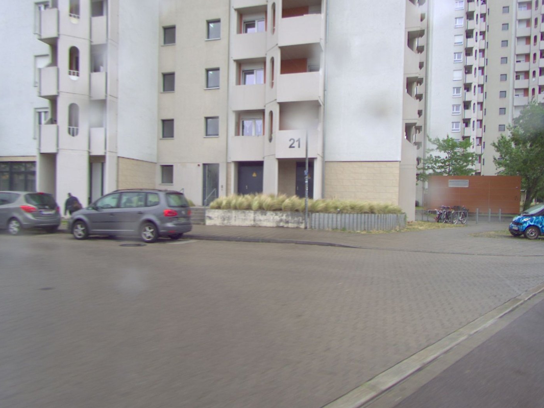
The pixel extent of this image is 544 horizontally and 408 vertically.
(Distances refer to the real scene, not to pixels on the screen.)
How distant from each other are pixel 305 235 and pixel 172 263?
649 cm

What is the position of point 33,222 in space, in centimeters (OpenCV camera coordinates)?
(-858, 63, 1357)

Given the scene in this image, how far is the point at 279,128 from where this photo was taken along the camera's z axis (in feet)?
62.7

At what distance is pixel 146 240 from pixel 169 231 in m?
0.78

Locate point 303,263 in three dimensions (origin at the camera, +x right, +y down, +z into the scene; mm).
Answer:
(687, 1258, 8475)

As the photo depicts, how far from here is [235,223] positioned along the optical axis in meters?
17.6

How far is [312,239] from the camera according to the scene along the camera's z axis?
12617mm

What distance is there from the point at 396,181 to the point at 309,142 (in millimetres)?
4767

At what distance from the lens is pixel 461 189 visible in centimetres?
3754

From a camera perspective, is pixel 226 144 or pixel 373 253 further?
pixel 226 144

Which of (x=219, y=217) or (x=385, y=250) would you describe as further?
(x=219, y=217)

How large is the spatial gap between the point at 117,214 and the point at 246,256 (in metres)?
5.26

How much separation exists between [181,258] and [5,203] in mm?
9316

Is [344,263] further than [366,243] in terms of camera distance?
No

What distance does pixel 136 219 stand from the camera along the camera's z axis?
39.2 ft

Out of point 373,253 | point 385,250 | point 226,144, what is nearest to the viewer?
point 373,253

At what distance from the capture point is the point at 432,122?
63070 millimetres

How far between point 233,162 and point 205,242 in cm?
967

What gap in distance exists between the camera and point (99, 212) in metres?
12.4

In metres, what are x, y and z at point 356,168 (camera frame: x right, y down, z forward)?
(4.26, -1.74, 19.93)

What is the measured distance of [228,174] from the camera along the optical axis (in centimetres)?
2175

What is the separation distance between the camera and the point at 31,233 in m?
14.2

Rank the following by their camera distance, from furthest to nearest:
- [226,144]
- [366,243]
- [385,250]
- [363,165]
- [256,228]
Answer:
[226,144] > [363,165] > [256,228] > [366,243] > [385,250]
